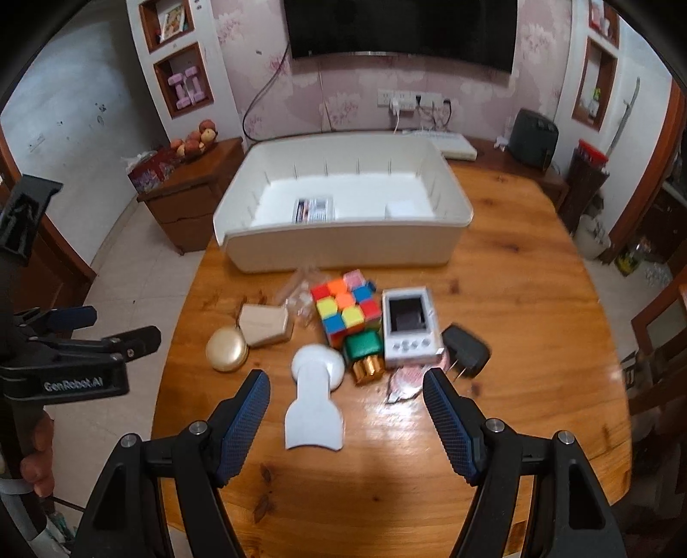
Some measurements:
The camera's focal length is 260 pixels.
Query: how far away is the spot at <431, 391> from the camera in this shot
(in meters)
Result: I'd say 0.103 meters.
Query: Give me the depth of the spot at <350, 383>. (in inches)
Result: Maybe 10.2 inches.
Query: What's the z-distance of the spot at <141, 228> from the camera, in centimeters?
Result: Somewhere near 153.1 centimeters.
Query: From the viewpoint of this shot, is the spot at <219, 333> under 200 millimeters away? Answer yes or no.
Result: No
